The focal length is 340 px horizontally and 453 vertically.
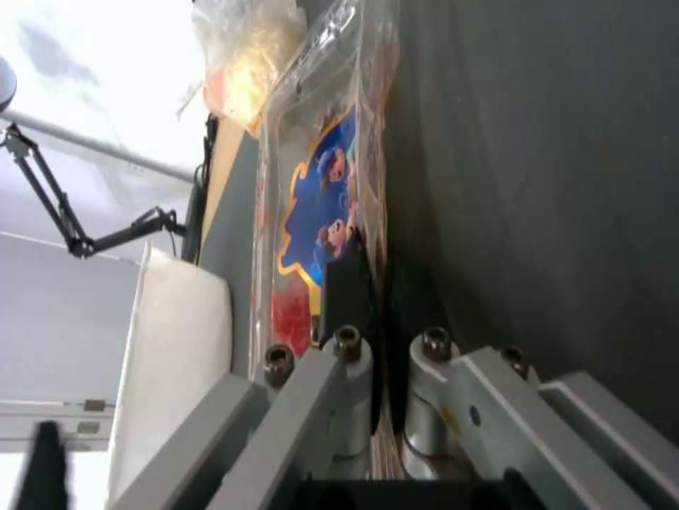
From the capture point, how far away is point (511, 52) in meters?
0.11

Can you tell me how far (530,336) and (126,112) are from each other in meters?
0.94

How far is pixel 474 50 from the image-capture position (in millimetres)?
121

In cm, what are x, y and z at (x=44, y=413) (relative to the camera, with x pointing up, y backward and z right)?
(-30.3, -86.9, -75.7)

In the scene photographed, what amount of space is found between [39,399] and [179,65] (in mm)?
733

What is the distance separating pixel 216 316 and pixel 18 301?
0.97 metres

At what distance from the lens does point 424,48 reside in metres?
0.15

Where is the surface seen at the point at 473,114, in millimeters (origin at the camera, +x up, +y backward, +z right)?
(36, -118, 46)

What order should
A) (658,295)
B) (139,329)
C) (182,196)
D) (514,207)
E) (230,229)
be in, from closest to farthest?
1. (658,295)
2. (514,207)
3. (139,329)
4. (230,229)
5. (182,196)

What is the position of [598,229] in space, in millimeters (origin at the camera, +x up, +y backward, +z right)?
(5, -81, 62)

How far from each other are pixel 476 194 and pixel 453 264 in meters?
0.02

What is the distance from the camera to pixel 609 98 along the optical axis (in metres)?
0.08

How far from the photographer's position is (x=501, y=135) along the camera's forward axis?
10.7cm

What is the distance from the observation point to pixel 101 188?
2.997 feet

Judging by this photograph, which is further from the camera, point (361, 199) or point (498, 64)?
point (361, 199)

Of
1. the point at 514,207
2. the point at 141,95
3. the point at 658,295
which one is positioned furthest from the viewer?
the point at 141,95

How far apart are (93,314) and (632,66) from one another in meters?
1.27

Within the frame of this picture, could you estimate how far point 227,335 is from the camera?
0.36 m

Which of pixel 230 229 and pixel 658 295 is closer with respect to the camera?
pixel 658 295

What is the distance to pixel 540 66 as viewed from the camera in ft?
0.32

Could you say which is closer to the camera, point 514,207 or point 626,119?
point 626,119

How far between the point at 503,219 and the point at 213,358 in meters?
0.30

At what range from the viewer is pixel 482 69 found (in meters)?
0.12
